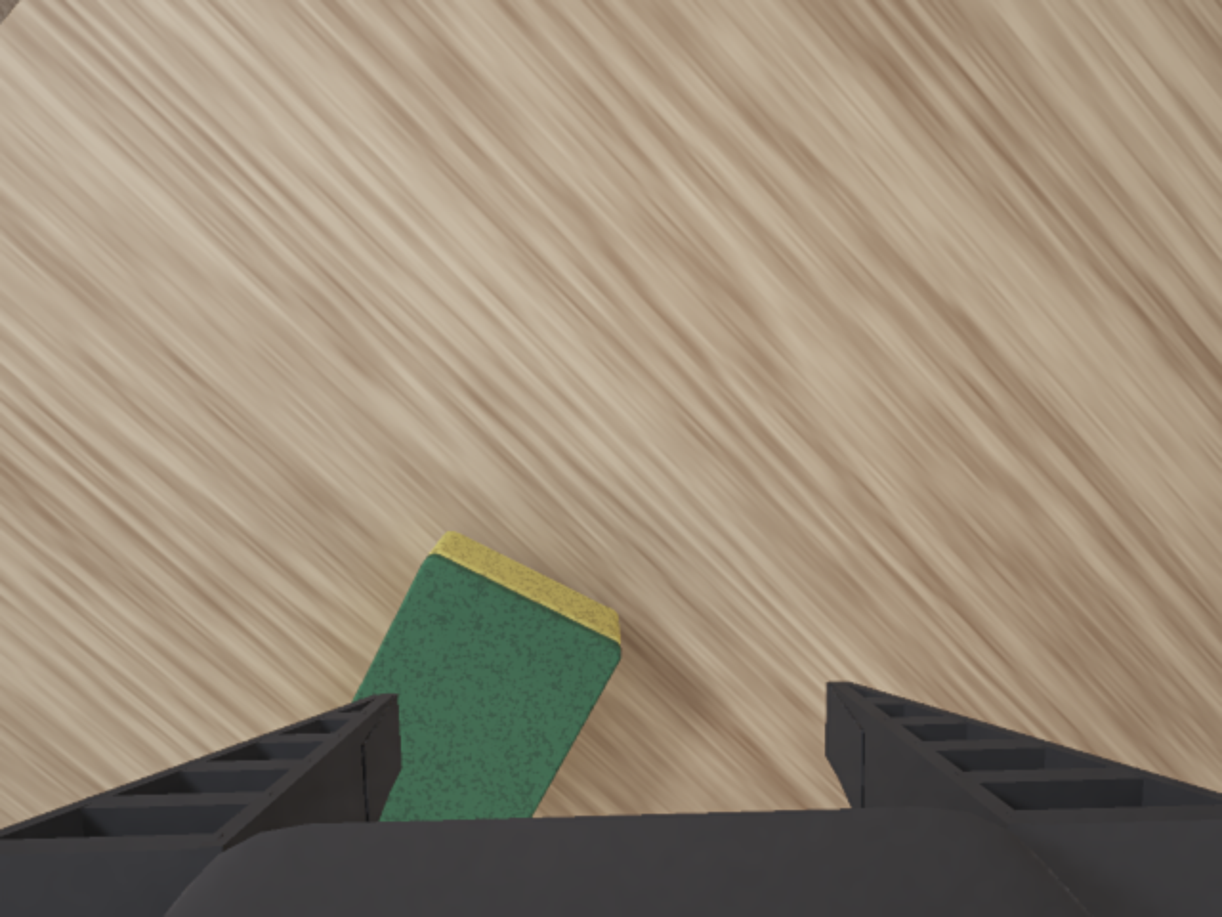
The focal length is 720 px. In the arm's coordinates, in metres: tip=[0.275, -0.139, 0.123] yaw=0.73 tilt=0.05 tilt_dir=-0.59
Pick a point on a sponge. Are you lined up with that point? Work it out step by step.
Sponge: at (487, 682)
Going straight down, the gripper lands at: (606, 591)
Gap right in the picture: about -0.035 m
Gap up in the picture: about -0.015 m
Picture right, in the arm's axes = (cos(yaw), sin(yaw)) = (cos(0.73), sin(0.73)) = (0.745, 0.667)
Picture up, in the arm's axes = (-sin(yaw), cos(yaw)) = (-0.667, 0.745)
Move = gap right * picture right + gap up * picture up = -0.035 * (0.745, 0.667) + (-0.015) * (-0.667, 0.745) = (-0.016, -0.035) m
New position = tip + move = (0.275, -0.139) + (-0.016, -0.035) = (0.259, -0.174) m
Distance to move = sqrt((-0.016)^2 + (-0.035)^2) = 0.038 m
Lined up (within 0.02 m)? 0.038 >= 0.02, so no
